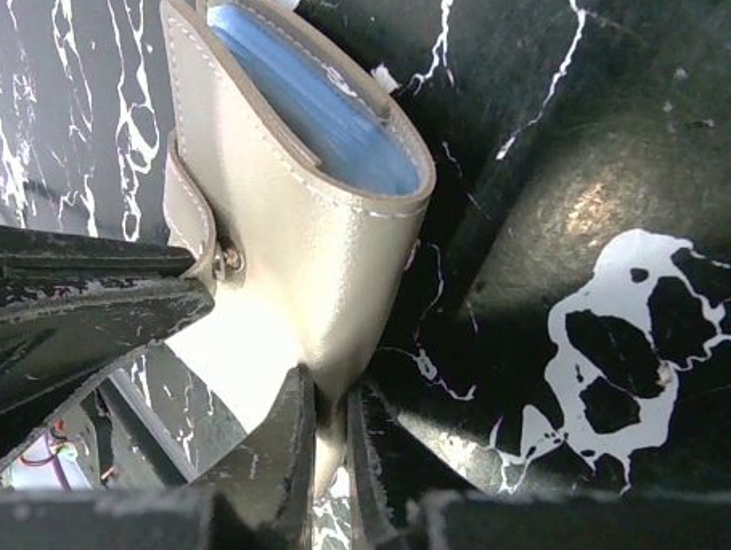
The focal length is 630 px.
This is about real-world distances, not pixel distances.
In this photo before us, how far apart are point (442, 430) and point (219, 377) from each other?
0.08 m

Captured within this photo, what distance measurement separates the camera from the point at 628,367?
0.10 metres

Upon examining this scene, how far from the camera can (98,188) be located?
23.9 cm

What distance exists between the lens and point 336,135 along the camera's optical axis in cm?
10.8

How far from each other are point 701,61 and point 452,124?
0.133 feet

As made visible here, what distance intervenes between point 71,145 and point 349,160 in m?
0.18

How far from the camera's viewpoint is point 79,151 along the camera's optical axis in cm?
24.3

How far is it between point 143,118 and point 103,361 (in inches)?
3.48

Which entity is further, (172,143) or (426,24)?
(172,143)

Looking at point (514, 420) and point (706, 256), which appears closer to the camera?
point (706, 256)

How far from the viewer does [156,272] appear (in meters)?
0.13

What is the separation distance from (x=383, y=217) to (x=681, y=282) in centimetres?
4.3

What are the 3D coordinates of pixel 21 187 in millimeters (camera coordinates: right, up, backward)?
(-177, 45, -318)

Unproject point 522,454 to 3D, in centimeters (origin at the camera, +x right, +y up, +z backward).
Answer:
(3.0, -3.5, -12.1)

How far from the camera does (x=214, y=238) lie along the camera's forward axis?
0.473ft

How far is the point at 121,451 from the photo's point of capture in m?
0.33

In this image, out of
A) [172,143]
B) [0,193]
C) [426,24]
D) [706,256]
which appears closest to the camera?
[706,256]

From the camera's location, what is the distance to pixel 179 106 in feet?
0.45

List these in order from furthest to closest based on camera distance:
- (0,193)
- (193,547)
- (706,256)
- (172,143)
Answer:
(0,193), (172,143), (706,256), (193,547)

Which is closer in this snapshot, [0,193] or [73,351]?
[73,351]

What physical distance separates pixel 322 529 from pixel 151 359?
10.9 cm

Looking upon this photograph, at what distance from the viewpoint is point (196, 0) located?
14.0 cm

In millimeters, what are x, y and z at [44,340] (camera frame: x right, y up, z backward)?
(-63, -13, -120)
